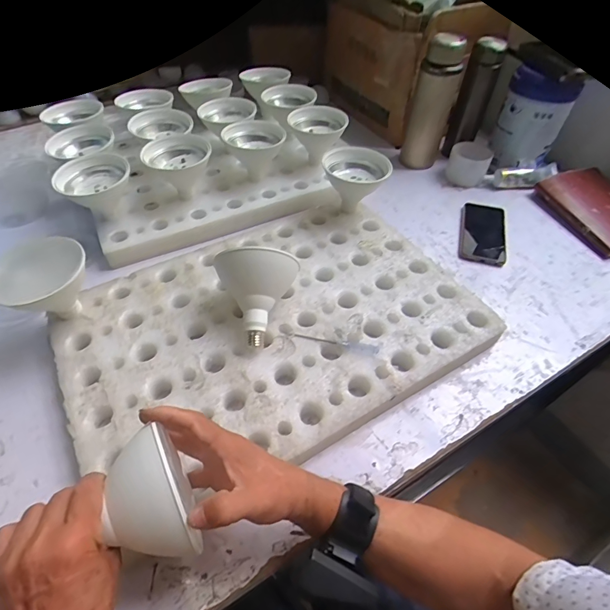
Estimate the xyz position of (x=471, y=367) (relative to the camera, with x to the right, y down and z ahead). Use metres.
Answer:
(0.238, 0.089, 0.544)

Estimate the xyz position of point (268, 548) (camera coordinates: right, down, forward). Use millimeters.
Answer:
(-37, 250, 385)

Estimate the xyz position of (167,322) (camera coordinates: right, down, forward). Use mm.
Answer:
(-194, 25, 528)

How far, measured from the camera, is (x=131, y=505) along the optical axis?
0.281 metres

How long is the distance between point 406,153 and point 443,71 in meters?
0.197

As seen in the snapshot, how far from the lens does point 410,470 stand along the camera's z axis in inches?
17.39

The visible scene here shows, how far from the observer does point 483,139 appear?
3.076ft

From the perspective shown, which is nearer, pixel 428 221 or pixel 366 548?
pixel 366 548

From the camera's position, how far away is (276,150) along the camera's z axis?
734 millimetres

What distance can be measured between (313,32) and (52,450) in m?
1.196

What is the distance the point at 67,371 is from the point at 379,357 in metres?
0.401

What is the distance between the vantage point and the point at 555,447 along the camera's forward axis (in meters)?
1.331

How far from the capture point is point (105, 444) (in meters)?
0.411

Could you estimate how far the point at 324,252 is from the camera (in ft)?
2.076

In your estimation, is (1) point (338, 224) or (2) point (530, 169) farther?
(2) point (530, 169)

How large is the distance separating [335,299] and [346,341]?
0.080 m

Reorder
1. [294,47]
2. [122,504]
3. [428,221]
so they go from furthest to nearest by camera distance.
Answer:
[294,47]
[428,221]
[122,504]

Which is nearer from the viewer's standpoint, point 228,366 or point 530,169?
point 228,366

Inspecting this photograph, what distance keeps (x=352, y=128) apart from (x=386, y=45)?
281 mm

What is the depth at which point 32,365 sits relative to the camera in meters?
0.516

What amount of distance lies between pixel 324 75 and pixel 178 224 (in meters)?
0.737

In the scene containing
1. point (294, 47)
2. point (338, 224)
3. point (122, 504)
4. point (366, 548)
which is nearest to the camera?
point (122, 504)

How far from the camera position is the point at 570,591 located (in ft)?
0.889
